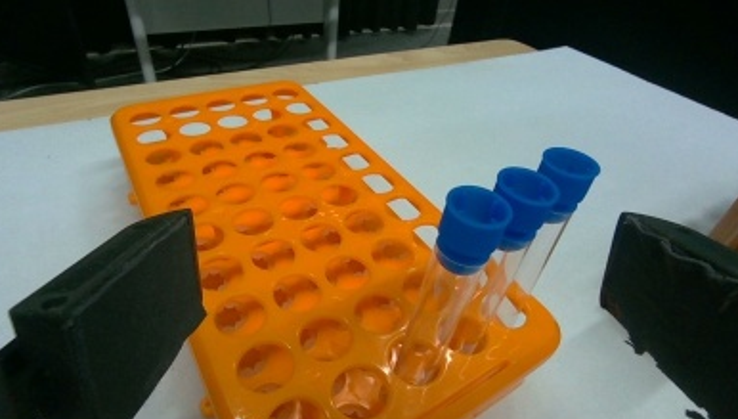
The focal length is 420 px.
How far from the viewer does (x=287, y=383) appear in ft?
0.431

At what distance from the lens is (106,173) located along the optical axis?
0.897ft

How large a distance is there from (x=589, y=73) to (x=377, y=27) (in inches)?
84.26

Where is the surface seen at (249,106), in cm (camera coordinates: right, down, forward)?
(-7.7, -6.7, 26.6)

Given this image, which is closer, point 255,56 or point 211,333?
point 211,333

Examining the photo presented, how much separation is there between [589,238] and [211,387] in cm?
25.1

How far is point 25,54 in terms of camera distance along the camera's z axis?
4.707ft

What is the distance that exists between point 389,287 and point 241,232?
71mm

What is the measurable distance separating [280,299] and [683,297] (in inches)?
5.05

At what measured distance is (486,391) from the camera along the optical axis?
0.139m

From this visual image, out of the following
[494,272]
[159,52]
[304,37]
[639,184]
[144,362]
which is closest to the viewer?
[144,362]

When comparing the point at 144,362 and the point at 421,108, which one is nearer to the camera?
the point at 144,362

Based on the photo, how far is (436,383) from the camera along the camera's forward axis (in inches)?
5.38

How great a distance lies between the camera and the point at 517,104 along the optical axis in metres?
0.431

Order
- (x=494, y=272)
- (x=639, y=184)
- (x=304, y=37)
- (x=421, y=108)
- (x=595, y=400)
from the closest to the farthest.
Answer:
(x=494, y=272) < (x=595, y=400) < (x=639, y=184) < (x=421, y=108) < (x=304, y=37)

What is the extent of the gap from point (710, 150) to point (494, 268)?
40.9 centimetres

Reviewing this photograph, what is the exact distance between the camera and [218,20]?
1566 mm

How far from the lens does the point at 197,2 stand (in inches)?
58.73

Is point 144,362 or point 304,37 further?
point 304,37

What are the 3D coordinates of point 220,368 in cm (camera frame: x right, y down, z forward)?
(-4.8, 5.1, 13.2)

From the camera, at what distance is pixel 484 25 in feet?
4.596

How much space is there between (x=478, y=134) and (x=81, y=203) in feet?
1.005

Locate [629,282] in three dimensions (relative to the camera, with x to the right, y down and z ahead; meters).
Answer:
(0.049, 0.014, 0.079)
